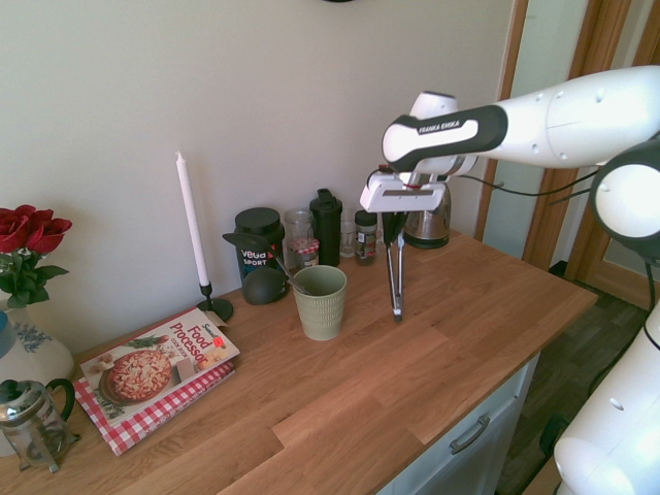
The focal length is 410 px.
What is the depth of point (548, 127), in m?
0.49
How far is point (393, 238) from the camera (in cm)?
93.5
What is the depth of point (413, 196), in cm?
87.3
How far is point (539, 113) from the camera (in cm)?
50.1
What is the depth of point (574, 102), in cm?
46.3
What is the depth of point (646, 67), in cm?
41.6
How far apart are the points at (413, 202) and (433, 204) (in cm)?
6.2
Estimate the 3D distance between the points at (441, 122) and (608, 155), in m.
0.22
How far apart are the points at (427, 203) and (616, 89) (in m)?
0.49
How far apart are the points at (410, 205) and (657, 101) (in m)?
0.51
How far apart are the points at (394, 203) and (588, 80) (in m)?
0.44
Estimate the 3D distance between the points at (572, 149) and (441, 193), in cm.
41.9
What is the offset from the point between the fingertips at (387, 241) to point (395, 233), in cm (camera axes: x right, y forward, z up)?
1.6, -2.1, 1.9
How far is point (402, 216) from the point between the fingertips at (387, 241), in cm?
7.7
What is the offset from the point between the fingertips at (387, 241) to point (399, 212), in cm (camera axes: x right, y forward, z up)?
2.0, -5.5, 6.3
